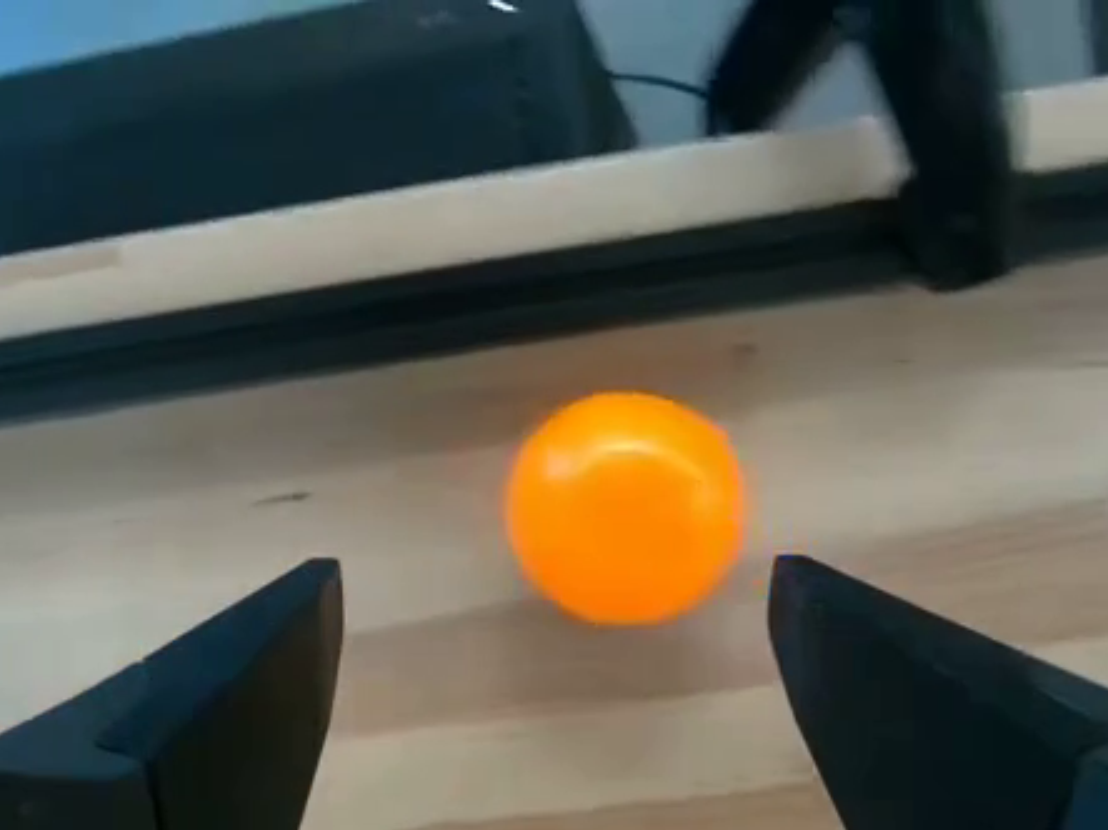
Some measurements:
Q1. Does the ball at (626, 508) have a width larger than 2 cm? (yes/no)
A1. Yes.

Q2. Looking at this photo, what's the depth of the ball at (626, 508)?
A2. I'd say 16.5 cm.

